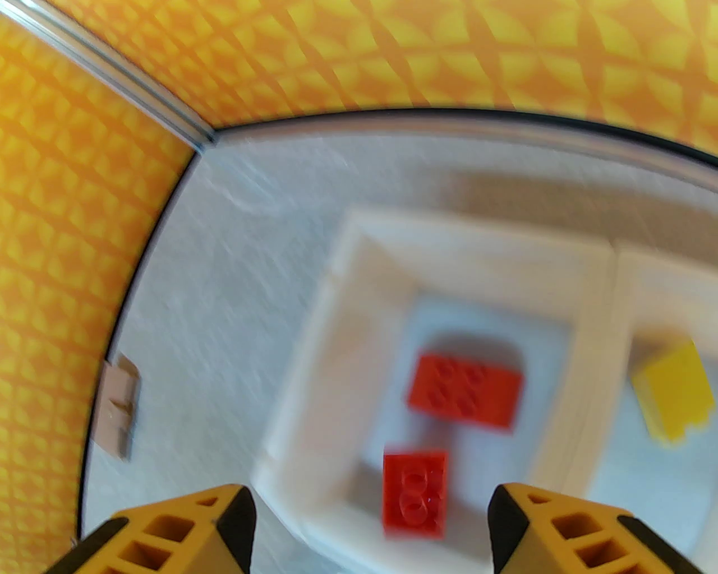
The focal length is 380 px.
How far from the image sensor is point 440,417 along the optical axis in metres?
0.204

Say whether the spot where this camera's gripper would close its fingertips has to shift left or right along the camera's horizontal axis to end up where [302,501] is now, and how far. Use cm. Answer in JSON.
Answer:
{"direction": "left", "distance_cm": 3.3}

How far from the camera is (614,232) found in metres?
0.185

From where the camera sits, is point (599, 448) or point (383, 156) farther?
point (383, 156)

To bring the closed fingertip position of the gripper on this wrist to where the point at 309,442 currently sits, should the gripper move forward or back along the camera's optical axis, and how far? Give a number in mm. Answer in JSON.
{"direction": "forward", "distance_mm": 81}

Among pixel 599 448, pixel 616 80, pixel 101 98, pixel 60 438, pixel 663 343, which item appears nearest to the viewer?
pixel 599 448

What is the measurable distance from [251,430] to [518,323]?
204 millimetres

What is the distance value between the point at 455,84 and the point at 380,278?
186mm

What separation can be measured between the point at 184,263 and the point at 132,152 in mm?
214

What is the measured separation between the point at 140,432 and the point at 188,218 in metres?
0.257

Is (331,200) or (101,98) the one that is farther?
(101,98)

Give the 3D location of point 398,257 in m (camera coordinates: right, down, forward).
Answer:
(0.018, -0.026, 0.190)

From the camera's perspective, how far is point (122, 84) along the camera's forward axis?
34.3 cm

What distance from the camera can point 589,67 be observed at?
0.171m

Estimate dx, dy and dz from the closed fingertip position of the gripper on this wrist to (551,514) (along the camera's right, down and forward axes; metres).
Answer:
(0.041, -0.001, -0.022)

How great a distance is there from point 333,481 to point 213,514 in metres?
0.141

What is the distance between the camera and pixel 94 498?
0.371 m

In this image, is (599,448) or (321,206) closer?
(599,448)

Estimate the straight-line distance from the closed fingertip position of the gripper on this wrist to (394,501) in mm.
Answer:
100

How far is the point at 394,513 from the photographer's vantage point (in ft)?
0.565

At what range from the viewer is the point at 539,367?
7.30 inches

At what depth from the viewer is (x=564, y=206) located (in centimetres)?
20.6

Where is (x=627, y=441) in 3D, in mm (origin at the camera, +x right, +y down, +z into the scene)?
(137, 69, 147)

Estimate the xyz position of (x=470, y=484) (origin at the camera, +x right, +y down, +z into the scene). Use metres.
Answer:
(0.059, 0.096, 0.183)

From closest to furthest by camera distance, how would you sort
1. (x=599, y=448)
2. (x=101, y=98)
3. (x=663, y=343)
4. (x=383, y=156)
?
(x=599, y=448), (x=663, y=343), (x=383, y=156), (x=101, y=98)

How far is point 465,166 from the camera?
24.9 centimetres

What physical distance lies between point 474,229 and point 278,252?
20.2cm
